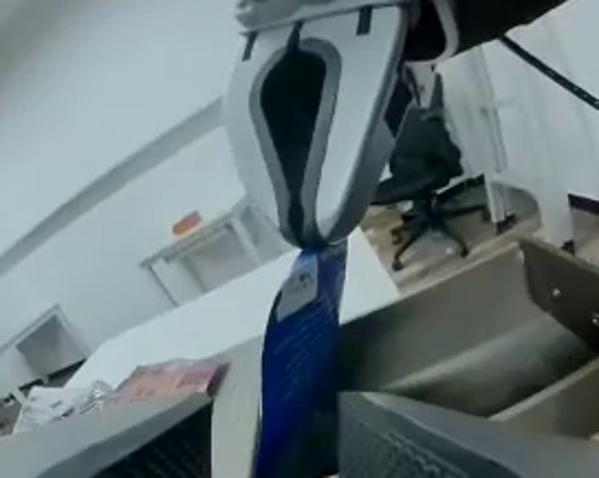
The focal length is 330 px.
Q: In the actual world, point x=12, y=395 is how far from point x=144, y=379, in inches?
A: 183.1 inches.
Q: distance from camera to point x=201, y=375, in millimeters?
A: 183 millimeters.
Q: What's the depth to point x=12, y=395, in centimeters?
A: 296.1 centimeters.
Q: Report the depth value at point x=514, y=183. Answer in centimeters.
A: 138.3 centimeters.
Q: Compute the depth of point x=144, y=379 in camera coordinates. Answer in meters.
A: 0.190 meters.
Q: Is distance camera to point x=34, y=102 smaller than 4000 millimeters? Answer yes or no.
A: Yes.
